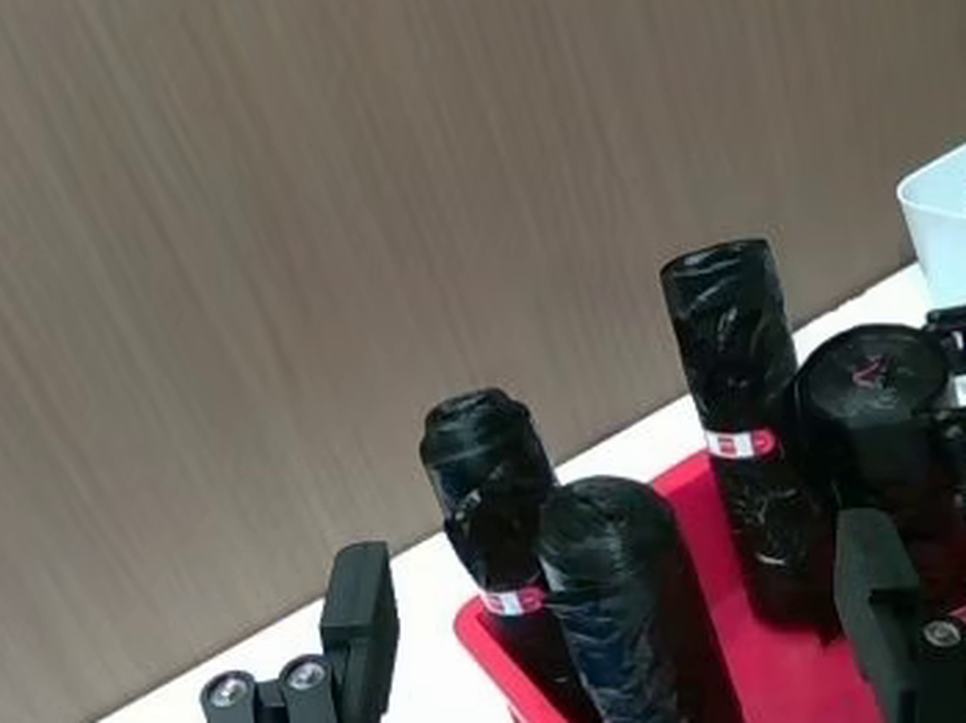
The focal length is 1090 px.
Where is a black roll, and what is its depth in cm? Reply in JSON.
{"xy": [625, 591], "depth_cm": 29.1}
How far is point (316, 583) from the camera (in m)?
0.584
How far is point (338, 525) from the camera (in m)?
0.583
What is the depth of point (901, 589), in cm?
16.4
